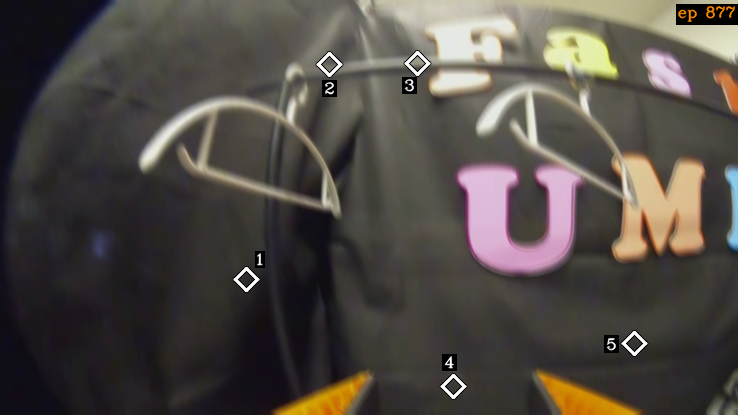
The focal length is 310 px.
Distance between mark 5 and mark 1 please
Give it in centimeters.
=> approximately 88.4 centimeters
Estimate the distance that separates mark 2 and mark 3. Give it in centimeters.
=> approximately 45.7 centimeters
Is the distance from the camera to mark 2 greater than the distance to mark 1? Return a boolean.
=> true
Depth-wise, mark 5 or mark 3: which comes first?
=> mark 3
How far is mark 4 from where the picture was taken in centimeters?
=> approximately 61.8 centimeters
